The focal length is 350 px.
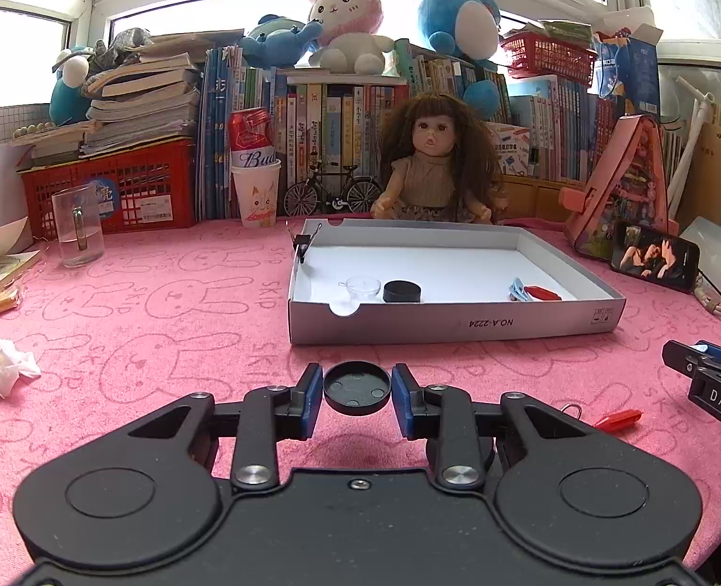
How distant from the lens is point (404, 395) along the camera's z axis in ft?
0.376

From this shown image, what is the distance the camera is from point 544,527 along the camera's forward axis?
1.66 inches

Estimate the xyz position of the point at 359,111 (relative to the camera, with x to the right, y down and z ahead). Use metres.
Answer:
(-0.002, -0.318, 0.562)

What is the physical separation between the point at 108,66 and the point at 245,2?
338mm

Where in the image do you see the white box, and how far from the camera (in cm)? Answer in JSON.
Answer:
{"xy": [456, 323], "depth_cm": 25.1}

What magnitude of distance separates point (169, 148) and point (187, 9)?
1.488 feet

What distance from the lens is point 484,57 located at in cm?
58.8

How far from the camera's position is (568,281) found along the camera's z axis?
356 millimetres

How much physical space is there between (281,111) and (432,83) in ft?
0.953

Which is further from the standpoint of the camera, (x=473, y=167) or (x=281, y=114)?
(x=281, y=114)

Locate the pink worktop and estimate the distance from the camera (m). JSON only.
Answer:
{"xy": [173, 320], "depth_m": 0.270}

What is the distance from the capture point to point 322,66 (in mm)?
546

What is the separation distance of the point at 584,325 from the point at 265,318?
27.8cm

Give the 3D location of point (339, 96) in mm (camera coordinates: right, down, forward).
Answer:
(-37, -343, 550)

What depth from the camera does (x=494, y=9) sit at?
22.52 inches

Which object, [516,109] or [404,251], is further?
[516,109]

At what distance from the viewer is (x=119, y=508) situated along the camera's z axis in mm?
42

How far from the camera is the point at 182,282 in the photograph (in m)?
0.337

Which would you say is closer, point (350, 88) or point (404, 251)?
point (404, 251)
